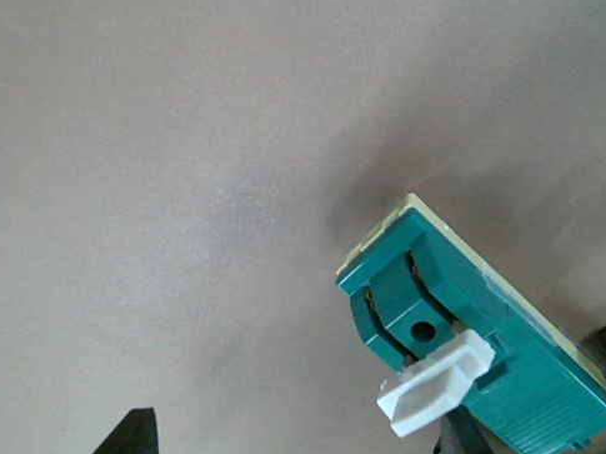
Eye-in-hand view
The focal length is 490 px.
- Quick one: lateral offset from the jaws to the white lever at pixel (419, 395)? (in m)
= right by 0.040
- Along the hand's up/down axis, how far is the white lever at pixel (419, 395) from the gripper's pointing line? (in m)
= up by 0.008
